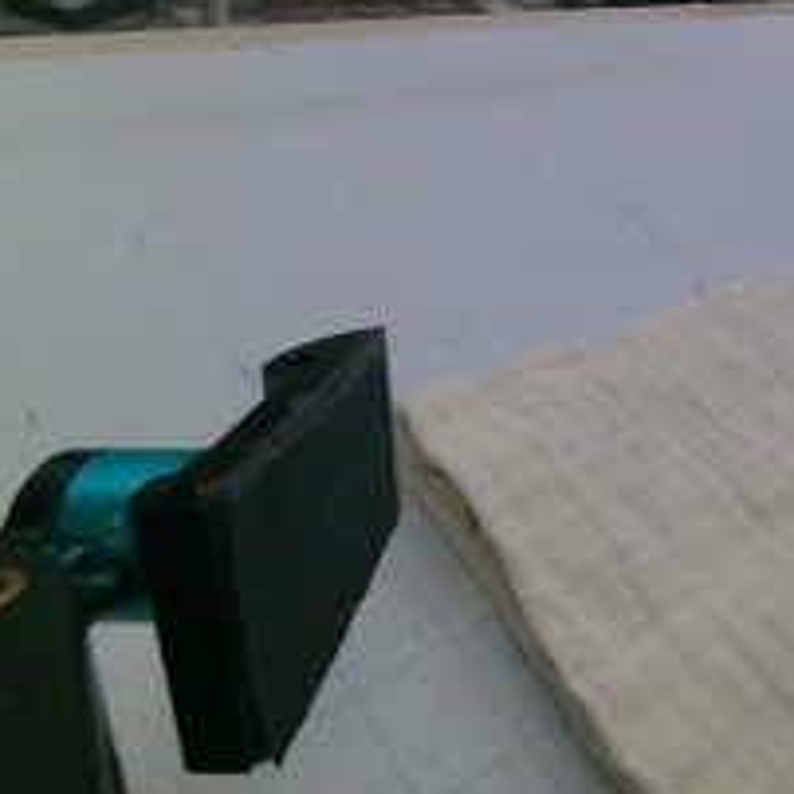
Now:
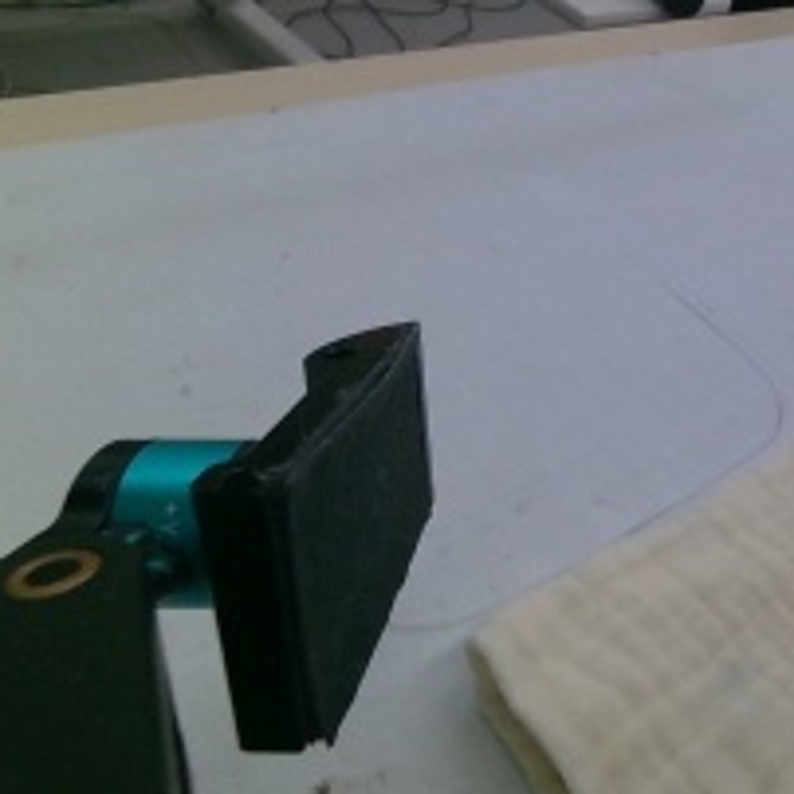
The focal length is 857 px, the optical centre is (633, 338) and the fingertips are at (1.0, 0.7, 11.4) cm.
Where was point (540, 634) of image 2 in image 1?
[454, 402]
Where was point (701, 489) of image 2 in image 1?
[619, 331]
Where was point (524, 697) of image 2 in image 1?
[436, 441]
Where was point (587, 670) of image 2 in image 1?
[497, 430]
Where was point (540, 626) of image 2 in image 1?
[455, 397]
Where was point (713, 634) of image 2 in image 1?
[617, 419]
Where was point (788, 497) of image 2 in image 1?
[696, 329]
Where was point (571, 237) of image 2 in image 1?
[512, 153]
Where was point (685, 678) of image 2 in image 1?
[588, 444]
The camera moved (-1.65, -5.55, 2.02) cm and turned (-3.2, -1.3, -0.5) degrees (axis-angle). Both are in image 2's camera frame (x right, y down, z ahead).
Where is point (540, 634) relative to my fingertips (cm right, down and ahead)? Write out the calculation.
Match in image 1: (454, 402)
Lens distortion: small
With the camera's turn undone = (454, 402) rotated by (3.2, 1.3, 0.5) degrees = (474, 352)
Shift in y = 352 − 634 = -282 px
Pixels from centre = 352 − 338 = 14 px
Depth = (focal length × move down − pixels from centre × move ahead) ÷ shift = (857 × (-5.55) − 14 × 2.02) ÷ (-282) = (-4756.35 − 28.28) ÷ (-282) = -4784.63 ÷ (-282) = 17.0 cm
Right of the camera = (x − centre x) × depth ÷ focal length = (540 − 633) × 17.0 ÷ 857 = -1.8 cm
Down from the camera = (y − centre y) × depth ÷ focal length = (634 − 338) × 17.0 ÷ 857 = 5.9 cm
From the fingertips = (right, down, depth) − fingertips = (-1.8, 5.9, 17.0) − (1.0, 0.7, 11.4) = (-2.8, 5.2, 5.6) cm
Is that point where the fingertips would close? no
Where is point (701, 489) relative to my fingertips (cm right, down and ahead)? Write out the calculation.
Match in image 1: (619, 331)
Lens distortion: small
With the camera's turn undone = (619, 331) rotated by (3.2, 1.3, 0.5) degrees = (639, 283)
Shift in y = 283 − 489 = -206 px
Pixels from centre = 283 − 338 = -55 px
Depth = (focal length × move down − pixels from centre × move ahead) ÷ shift = (857 × (-5.55) − (-55) × 2.02) ÷ (-206) = (-4756.35 − (-111.1)) ÷ (-206) = -4645.25 ÷ (-206) = 22.5 cm
Right of the camera = (x − centre x) × depth ÷ focal length = (701 − 633) × 22.5 ÷ 857 = 1.8 cm
Down from the camera = (y − centre y) × depth ÷ focal length = (489 − 338) × 22.5 ÷ 857 = 4.0 cm
From the fingertips = (right, down, depth) − fingertips = (1.8, 4.0, 22.5) − (1.0, 0.7, 11.4) = (0.8, 3.3, 11.1) cm
Is that point where the fingertips would close? no
